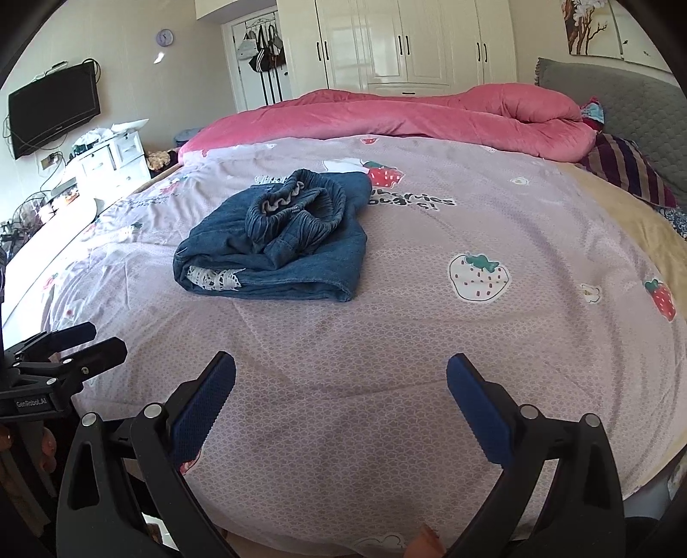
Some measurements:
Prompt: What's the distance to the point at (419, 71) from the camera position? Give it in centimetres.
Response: The point at (419, 71) sits about 186.8 centimetres away.

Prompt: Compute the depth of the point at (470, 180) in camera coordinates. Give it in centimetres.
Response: I'd estimate 37.0 centimetres.

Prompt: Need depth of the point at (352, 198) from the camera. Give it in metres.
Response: 0.280 metres or so.

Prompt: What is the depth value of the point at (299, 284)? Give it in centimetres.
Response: Somewhere near 20.8 centimetres.

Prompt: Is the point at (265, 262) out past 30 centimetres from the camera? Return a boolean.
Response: false

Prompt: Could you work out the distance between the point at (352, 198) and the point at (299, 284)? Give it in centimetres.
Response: Approximately 12.7 centimetres.

